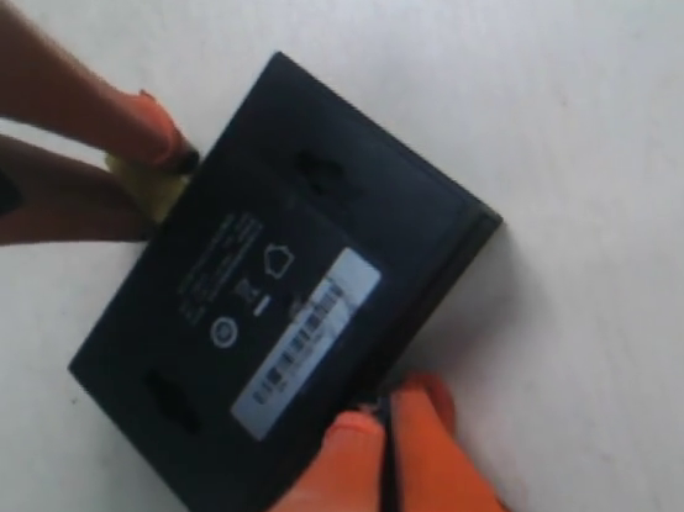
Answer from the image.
From the image, the width of the box at <271, 309> is estimated at 0.055m.
Judging from the image, the box at <271, 309> is about 0.080m long.
The camera is separated from the box at <271, 309> by 0.115m.
